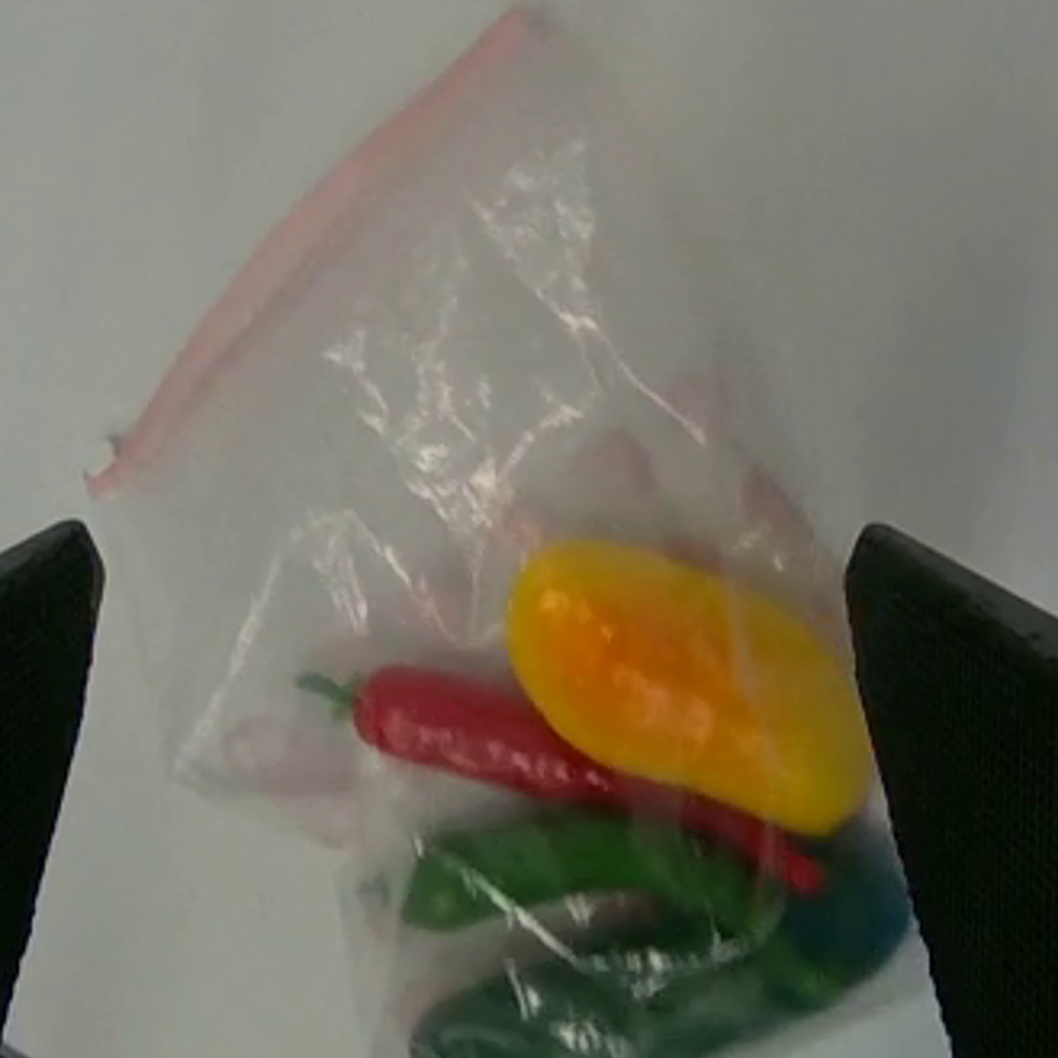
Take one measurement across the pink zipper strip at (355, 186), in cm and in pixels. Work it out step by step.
Physical size: about 26.5 cm
Edge pixels: (88, 483), (514, 10)
Size in pixels = sqrt((514 - 88)^2 + (483 - 10)^2) = 637 px
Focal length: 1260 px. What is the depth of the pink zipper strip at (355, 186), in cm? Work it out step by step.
Distance from the camera = focal length * physical size / size in pixels = 1260 * 26.5 / 637 = 52.4 cm
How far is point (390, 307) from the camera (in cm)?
47.7
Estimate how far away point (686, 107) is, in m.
0.425
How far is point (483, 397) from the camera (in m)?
0.457
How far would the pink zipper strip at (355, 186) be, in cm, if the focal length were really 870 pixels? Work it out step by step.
Distance from the camera = focal length * physical size / size in pixels = 870 * 26.5 / 637 = 36.2 cm
